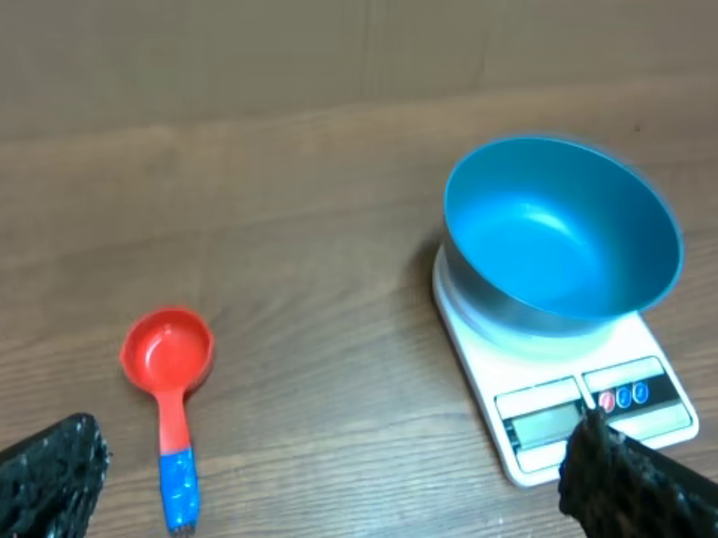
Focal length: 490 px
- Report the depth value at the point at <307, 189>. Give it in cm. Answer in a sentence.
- The depth is 48.9 cm.
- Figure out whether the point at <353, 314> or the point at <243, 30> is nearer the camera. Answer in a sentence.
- The point at <353, 314> sits closer.
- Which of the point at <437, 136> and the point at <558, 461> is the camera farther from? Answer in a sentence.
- That would be the point at <437, 136>.
